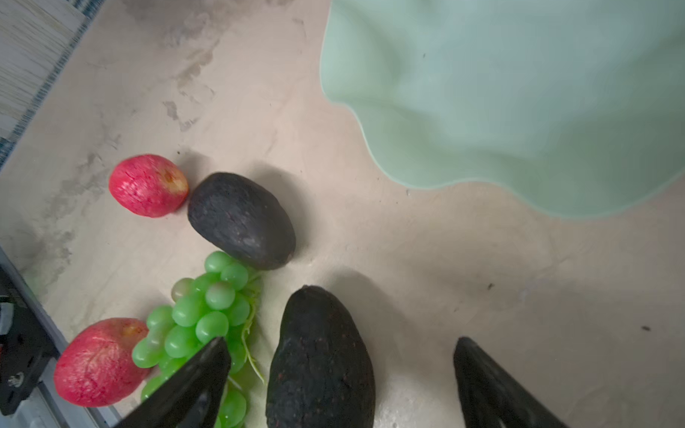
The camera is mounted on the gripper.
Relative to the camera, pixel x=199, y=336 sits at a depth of 0.153 metres.
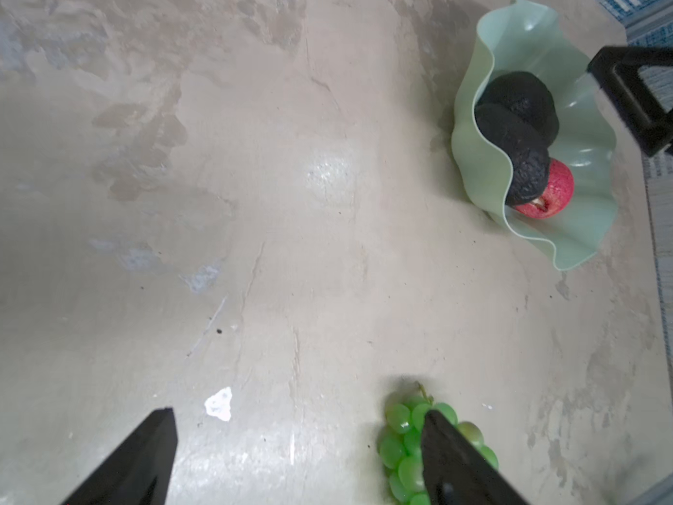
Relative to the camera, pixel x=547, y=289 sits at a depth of 0.408 metres.
